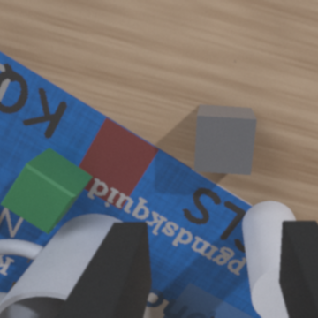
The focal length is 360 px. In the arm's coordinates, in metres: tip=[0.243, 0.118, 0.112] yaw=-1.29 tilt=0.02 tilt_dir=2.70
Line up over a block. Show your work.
Block: pixel (224, 140)
Going straight down, the gripper lands at: (216, 134)
Gap right in the image ≈ 0.004 m
Gap up in the image ≈ -0.003 m
Image right, in the arm's axes = (cos(yaw), sin(yaw)) = (cos(-1.29), sin(-1.29)) = (0.277, -0.961)
Image up, in the arm's axes = (-sin(yaw), cos(yaw)) = (0.961, 0.277)
Move = gap right × image right + gap up × image up = 0.004 × (0.277, -0.961) + (-0.003) × (0.961, 0.277) = (-0.002, -0.005) m
Target = tip + move = (0.243, 0.118) + (-0.002, -0.005) = (0.241, 0.113) m
Distance to move = √((-0.002)² + (-0.005)²) = 0.005 m
Lined up already (within 0.02 m)? 0.005 < 0.02, so yes
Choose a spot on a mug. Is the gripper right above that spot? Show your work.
Mug: pixel (41, 276)
Going straight down, the gripper lands at: (216, 134)
Gap right in the image ≈ -0.092 m
Gap up in the image ≈ -0.066 m
Image right, in the arm's axes = (cos(yaw), sin(yaw)) = (cos(-1.29), sin(-1.29)) = (0.277, -0.961)
Image up, in the arm's axes = (-sin(yaw), cos(yaw)) = (0.961, 0.277)
Move = gap right × image right + gap up × image up = -0.092 × (0.277, -0.961) + (-0.066) × (0.961, 0.277) = (-0.089, 0.070) m
Target = tip + move = (0.243, 0.118) + (-0.089, 0.070) = (0.154, 0.188) m
Distance to move = √((-0.089)² + 0.070²) = 0.113 m
Lined up (within 0.02 m)? 0.113 ≥ 0.02, so no
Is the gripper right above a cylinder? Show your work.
Cylinder: pixel (265, 256)
Going straight down, the gripper lands at: (216, 134)
Gap right in the image ≈ 0.026 m
Gap up in the image ≈ -0.059 m
Image right, in the arm's axes = (cos(yaw), sin(yaw)) = (cos(-1.29), sin(-1.29)) = (0.277, -0.961)
Image up, in the arm's axes = (-sin(yaw), cos(yaw)) = (0.961, 0.277)
Move = gap right × image right + gap up × image up = 0.026 × (0.277, -0.961) + (-0.059) × (0.961, 0.277) = (-0.049, -0.041) m
Target = tip + move = (0.243, 0.118) + (-0.049, -0.041) = (0.194, 0.077) m
Distance to move = √((-0.049)² + (-0.041)²) = 0.064 m
Lined up (within 0.02 m)? 0.064 ≥ 0.02, so no
